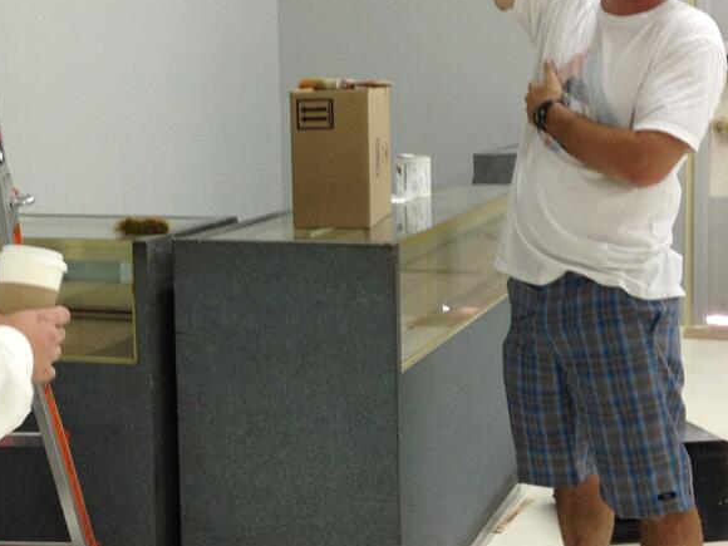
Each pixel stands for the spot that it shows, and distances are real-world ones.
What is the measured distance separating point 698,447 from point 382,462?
1.17 metres

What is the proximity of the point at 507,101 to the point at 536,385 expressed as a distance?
4.10m

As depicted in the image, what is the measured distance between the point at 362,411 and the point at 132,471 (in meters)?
0.55

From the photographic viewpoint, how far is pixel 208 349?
2635mm

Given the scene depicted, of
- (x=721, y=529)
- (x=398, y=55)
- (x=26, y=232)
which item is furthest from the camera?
(x=398, y=55)

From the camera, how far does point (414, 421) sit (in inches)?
106

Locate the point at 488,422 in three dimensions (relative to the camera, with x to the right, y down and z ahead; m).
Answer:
(0.34, 0.41, 3.42)

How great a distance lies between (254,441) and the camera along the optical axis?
2.63 m

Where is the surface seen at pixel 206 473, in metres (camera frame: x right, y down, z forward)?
(-0.34, 0.43, 2.67)

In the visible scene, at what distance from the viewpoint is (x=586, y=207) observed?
232 centimetres

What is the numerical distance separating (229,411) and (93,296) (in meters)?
0.40

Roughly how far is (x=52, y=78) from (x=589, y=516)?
2956 millimetres

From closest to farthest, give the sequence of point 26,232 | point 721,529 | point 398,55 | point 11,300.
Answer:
point 11,300
point 26,232
point 721,529
point 398,55

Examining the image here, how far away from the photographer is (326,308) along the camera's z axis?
255cm

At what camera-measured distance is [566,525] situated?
2.66 meters

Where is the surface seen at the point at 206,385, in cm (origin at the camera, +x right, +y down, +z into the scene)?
(-34, 24, 265)

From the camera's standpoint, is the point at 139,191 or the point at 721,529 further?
the point at 139,191

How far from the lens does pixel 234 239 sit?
262 centimetres

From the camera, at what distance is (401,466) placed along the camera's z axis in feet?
8.45

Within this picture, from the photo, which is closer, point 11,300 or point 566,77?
point 11,300

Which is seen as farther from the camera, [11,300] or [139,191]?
[139,191]

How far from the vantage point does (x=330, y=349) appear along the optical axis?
8.39 feet

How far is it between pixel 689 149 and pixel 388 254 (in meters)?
0.62
